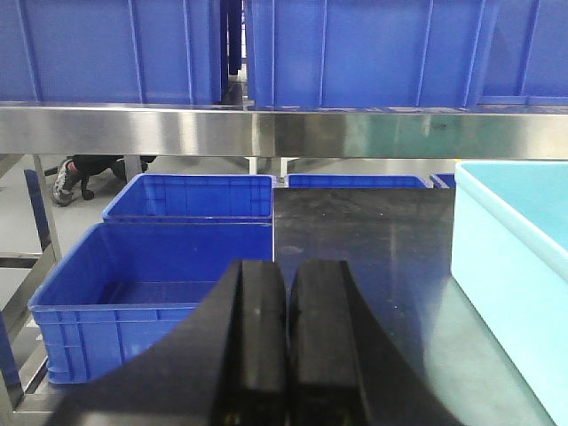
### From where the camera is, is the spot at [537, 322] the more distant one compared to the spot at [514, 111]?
nope

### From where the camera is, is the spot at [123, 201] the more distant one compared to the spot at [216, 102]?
yep

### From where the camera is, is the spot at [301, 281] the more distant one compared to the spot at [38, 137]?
nope

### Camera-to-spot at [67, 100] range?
About 23.2 inches.

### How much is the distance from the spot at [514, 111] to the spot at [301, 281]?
~23.4 inches

